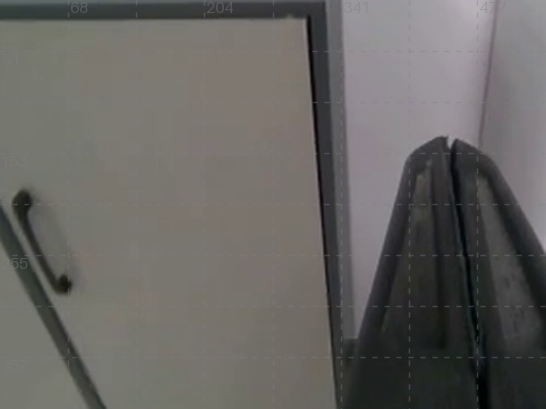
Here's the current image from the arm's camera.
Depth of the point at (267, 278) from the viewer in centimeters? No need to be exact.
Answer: 54
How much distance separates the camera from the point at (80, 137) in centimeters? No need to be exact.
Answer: 46
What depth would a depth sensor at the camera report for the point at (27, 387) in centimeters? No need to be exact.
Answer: 67
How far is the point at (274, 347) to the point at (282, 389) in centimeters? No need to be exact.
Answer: 7
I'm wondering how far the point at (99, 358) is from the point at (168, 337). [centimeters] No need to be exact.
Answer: 8
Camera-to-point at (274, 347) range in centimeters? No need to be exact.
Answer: 60
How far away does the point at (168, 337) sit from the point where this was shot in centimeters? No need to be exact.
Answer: 60
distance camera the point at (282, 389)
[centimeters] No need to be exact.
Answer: 65
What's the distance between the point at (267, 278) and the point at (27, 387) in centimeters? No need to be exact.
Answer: 29
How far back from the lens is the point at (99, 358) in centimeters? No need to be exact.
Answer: 63
